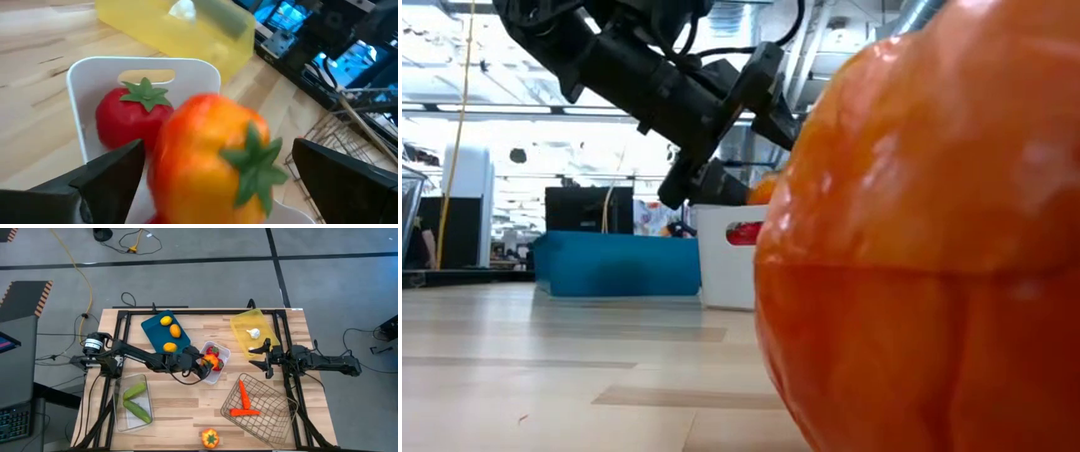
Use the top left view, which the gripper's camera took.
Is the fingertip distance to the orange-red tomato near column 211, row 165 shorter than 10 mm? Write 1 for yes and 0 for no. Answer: 0
